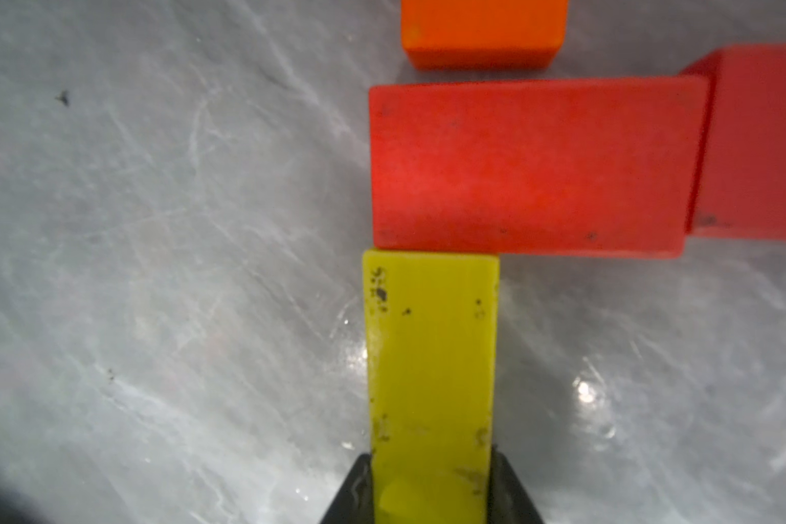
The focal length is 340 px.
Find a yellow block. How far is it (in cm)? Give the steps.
Position in the image: (431, 295)
Edge pixels: (371, 420), (491, 420)
Size in pixels = 491 - 371 = 120 px
Physical size ~ 2.7 cm
Depth = focal length * physical size / size in pixels = 340 * 2.7 / 120 = 7.7 cm
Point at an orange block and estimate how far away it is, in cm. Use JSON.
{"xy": [476, 22], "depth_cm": 6.1}
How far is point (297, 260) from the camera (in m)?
0.09
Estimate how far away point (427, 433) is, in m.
0.08
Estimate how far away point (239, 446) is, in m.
0.11
